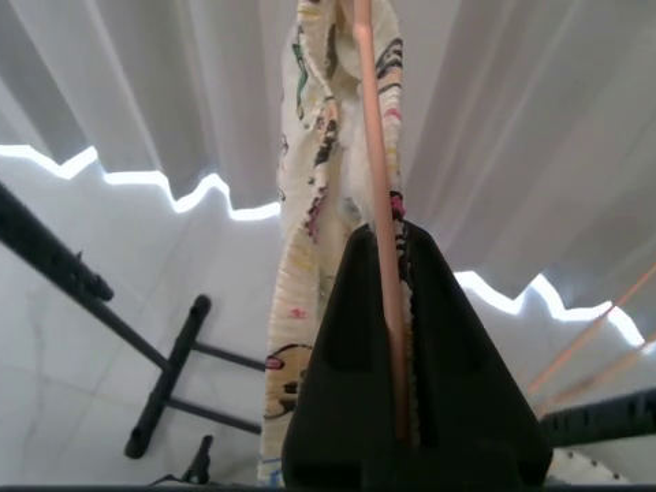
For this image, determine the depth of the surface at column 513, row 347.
~1.158 m
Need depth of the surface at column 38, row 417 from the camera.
~1.048 m
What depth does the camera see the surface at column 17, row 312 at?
~1.139 m
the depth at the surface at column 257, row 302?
~1.187 m
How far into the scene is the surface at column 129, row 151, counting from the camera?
~1.223 m
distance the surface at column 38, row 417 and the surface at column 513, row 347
~1.186 m
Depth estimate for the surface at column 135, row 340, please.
~0.870 m
